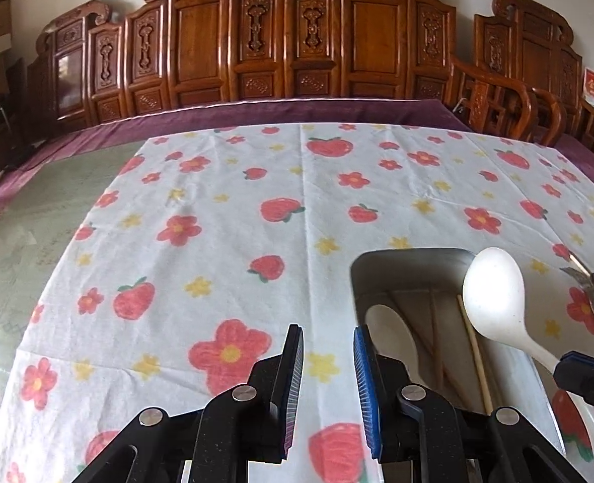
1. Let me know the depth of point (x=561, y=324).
0.225m.
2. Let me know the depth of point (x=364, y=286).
0.250m.
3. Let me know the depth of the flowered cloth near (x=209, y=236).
0.345m.
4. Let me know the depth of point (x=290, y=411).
0.078m.
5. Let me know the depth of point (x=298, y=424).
0.190m.
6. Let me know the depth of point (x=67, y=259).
0.328m.
